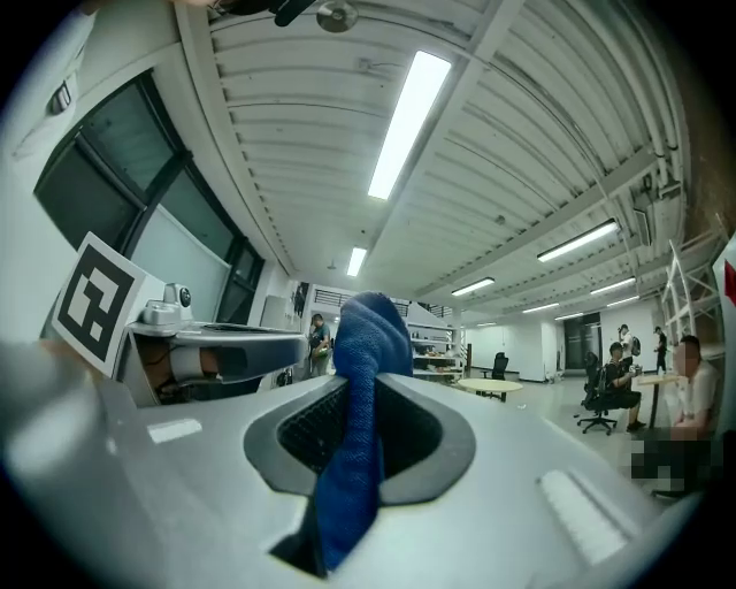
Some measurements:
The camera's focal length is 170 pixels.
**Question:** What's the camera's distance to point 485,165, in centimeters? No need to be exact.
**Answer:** Approximately 119 centimeters.

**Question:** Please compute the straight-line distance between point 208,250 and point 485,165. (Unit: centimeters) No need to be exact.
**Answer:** About 321 centimeters.

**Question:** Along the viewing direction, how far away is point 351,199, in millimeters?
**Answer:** About 1921 millimeters.

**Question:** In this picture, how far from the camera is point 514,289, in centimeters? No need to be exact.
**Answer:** That's 352 centimeters.

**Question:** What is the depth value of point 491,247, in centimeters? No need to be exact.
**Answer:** Estimated at 239 centimeters.

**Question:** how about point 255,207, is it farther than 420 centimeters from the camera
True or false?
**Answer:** False

